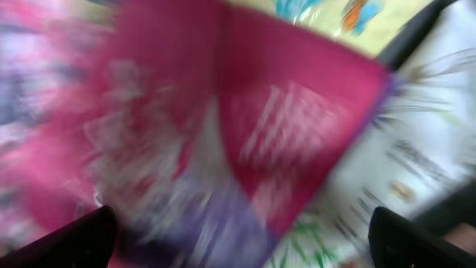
**Question:** How far off is the white printed package near (x=416, y=164) from the hand's fingertips (m)?
**Answer:** 0.095 m.

**Question:** What distance along the pointing axis separates the jaws from the flat magenta-and-purple packet near (x=223, y=149) (m)?
**Answer:** 0.032 m.

**Question:** For alignment with the flat magenta-and-purple packet near (x=223, y=149), how should the TCP move across and up or down in its own frame (m)?
**Answer:** Left: 0.007 m, up: 0.014 m.

